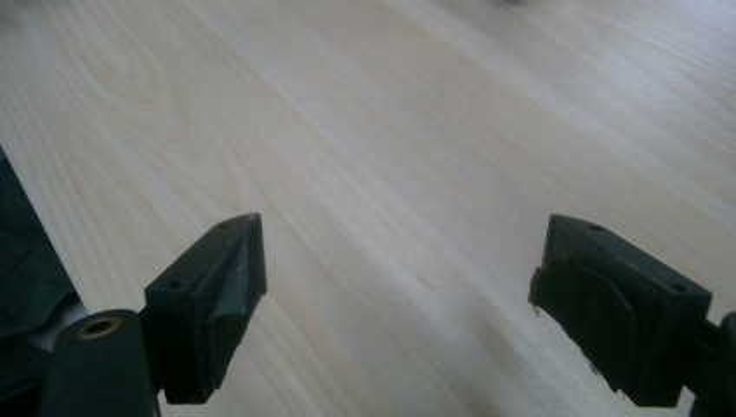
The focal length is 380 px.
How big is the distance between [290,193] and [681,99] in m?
0.175

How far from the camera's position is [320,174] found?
0.156 meters

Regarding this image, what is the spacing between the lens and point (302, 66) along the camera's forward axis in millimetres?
184

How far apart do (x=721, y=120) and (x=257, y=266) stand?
19.7 cm

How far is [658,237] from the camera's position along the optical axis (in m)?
0.138

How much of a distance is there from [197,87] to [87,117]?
5.2 centimetres

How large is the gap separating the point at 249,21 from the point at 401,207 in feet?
0.449

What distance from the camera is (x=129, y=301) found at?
0.136 m

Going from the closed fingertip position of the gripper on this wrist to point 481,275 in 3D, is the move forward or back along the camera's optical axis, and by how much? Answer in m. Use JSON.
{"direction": "forward", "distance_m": 0.022}

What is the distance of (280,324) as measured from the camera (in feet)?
0.427

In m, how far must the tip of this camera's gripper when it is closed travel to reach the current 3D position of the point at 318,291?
0.041

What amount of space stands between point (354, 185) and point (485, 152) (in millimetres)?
56

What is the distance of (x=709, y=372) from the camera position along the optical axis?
0.197 feet

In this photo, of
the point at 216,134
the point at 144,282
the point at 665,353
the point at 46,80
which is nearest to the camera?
the point at 665,353

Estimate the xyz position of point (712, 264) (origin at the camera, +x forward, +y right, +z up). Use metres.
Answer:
(0.132, 0.122, -0.020)

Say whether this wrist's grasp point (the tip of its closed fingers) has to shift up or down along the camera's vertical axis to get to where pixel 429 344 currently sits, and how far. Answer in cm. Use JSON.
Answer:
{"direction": "down", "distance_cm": 3.9}

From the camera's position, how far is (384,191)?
0.496 ft

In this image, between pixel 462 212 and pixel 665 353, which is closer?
pixel 665 353

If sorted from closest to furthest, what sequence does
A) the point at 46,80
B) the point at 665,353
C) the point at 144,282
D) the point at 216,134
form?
the point at 665,353
the point at 144,282
the point at 216,134
the point at 46,80

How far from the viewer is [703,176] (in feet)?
0.486

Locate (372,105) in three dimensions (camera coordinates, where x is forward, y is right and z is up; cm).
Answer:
(17.1, 0.2, 4.7)

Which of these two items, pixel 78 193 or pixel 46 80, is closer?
pixel 78 193

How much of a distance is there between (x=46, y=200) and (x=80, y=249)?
32 millimetres

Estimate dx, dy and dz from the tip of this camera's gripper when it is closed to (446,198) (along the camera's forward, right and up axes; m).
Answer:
(0.036, 0.022, 0.010)

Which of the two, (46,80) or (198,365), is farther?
(46,80)

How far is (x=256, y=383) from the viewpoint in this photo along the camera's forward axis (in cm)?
12.2

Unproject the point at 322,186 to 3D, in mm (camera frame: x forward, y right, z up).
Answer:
(154, -18, 9)
